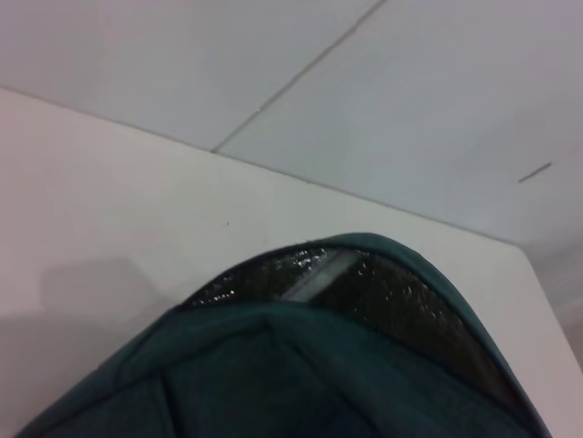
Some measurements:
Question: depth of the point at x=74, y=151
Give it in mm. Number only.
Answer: 406

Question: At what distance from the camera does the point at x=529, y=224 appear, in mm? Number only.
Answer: 870

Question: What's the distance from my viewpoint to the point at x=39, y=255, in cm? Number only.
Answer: 35.0

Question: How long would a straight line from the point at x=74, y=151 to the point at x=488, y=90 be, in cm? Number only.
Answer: 34.3

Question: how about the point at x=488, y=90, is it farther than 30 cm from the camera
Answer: Yes

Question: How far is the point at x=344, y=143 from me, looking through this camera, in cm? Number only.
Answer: 55.4

